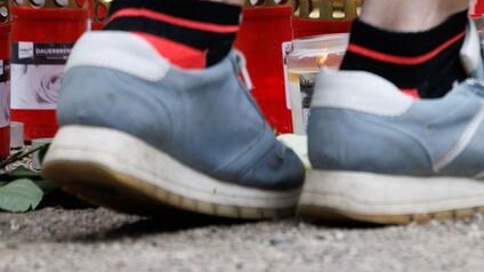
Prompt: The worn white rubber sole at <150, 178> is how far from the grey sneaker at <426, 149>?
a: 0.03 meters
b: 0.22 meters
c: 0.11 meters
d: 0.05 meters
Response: b: 0.22 meters

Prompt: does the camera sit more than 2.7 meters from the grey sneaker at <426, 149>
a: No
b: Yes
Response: a: No

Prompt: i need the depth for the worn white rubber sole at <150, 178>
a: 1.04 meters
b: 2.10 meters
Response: b: 2.10 meters

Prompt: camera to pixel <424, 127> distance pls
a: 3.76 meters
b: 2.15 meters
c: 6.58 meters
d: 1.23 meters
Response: b: 2.15 meters

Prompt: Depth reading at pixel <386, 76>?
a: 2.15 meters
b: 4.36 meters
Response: a: 2.15 meters

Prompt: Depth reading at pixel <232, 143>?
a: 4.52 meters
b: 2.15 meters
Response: b: 2.15 meters

